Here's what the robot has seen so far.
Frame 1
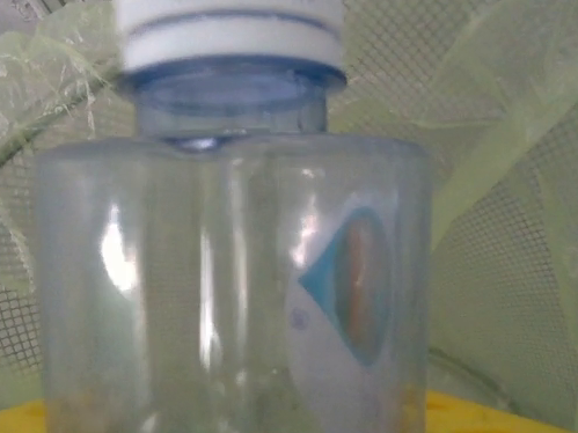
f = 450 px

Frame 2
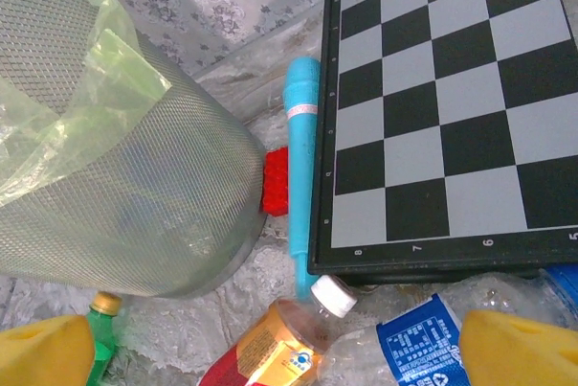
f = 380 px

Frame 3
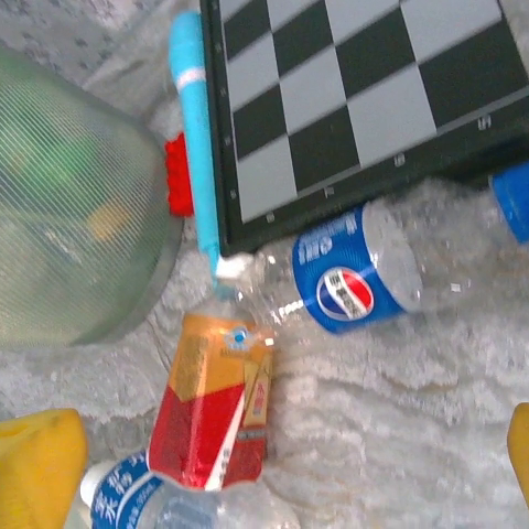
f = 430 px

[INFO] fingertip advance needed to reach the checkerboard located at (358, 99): 171mm
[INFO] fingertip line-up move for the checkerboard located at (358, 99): right 34mm, up 54mm
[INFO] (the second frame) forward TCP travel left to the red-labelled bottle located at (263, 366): 104mm
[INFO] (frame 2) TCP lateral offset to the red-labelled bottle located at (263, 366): left 7mm
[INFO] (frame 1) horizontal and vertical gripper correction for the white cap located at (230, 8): left 1mm, up 73mm
